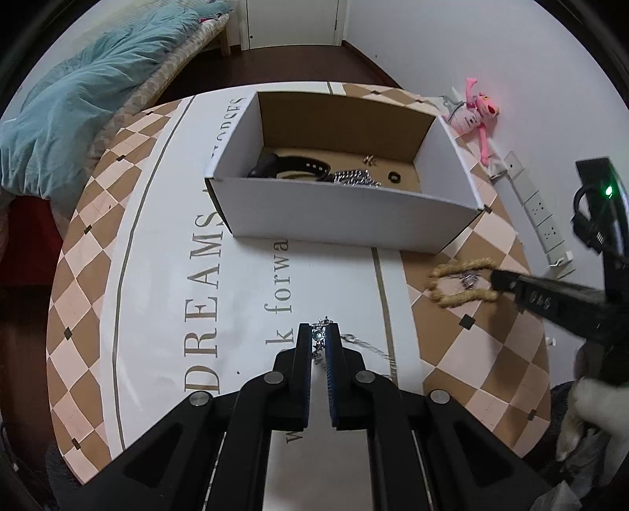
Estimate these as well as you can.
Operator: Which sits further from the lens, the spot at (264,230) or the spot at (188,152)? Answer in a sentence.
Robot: Given the spot at (188,152) and the spot at (264,230), the farther one from the lens is the spot at (188,152).
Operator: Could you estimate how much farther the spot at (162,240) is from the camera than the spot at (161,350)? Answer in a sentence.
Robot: The distance from the camera to the spot at (162,240) exceeds that to the spot at (161,350) by 3.6 cm.
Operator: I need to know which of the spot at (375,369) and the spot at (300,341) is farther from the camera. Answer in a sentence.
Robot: Of the two, the spot at (375,369) and the spot at (300,341), the farther is the spot at (375,369).
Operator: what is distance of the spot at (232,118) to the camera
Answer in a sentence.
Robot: The camera depth at the spot at (232,118) is 25.9 cm.
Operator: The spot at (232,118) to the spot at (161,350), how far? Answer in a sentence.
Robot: The vector from the spot at (232,118) to the spot at (161,350) has a length of 28.0 cm.
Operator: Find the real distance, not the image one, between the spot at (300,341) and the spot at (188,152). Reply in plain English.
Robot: Straight-line distance, the spot at (300,341) to the spot at (188,152): 25.4 cm.
